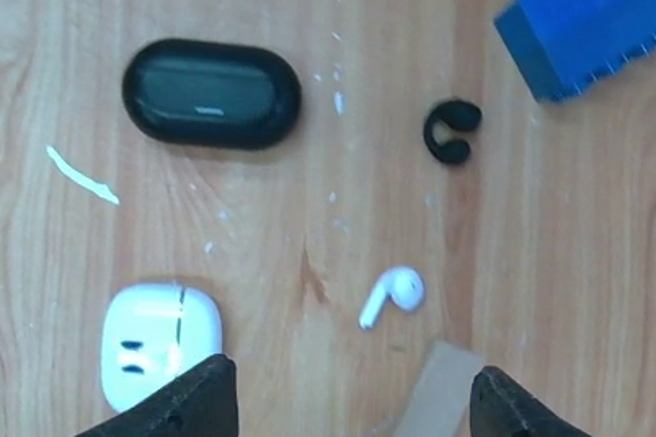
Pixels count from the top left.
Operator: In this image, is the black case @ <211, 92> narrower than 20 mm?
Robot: no
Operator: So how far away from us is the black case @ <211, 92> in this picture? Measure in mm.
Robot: 259 mm
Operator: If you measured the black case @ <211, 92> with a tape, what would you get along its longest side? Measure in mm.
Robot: 66 mm
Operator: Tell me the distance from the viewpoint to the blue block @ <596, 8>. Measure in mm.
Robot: 265 mm
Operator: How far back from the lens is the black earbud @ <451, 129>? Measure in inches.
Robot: 11.5 in
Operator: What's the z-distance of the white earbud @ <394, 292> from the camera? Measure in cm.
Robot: 29.0 cm
